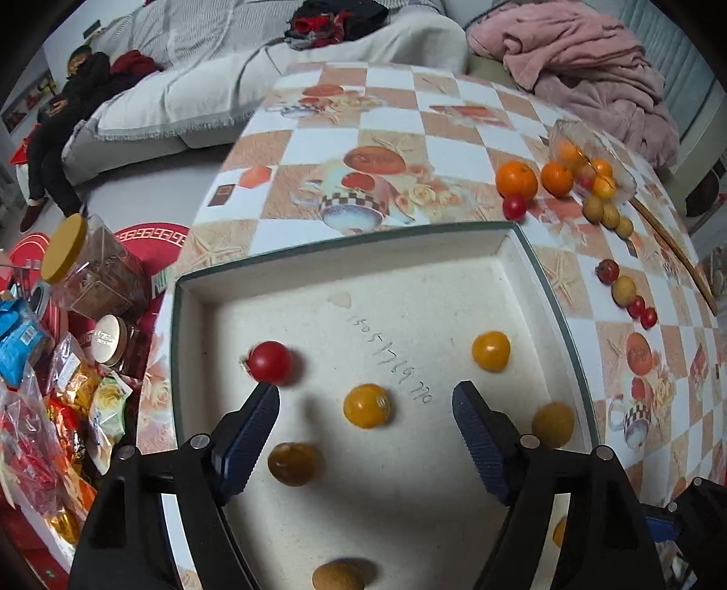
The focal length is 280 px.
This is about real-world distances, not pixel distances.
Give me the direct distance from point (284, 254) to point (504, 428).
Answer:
12.7 centimeters
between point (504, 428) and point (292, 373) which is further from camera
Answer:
Point (292, 373)
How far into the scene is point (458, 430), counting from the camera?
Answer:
13.5 centimeters
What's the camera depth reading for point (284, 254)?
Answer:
14.0 centimeters
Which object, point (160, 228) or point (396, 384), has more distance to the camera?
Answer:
Point (160, 228)
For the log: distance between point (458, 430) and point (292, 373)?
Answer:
9.5 centimeters
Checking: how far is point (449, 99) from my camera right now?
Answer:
28.3 centimeters
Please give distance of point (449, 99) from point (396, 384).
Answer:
36.1 centimeters
